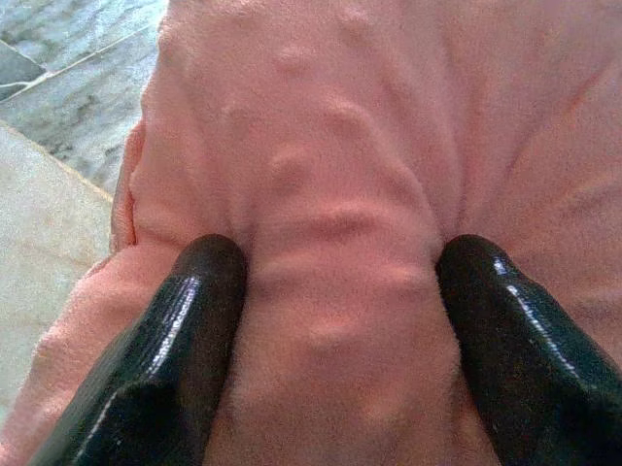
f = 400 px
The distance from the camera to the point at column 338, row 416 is 7.1 centimeters.
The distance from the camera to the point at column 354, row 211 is 8.1 centimeters.
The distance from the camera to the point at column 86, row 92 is 54.4 centimeters.
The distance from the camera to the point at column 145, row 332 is 6.3 centimeters.
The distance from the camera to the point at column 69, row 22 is 61.2 centimeters.
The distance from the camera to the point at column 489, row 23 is 10.0 centimeters.
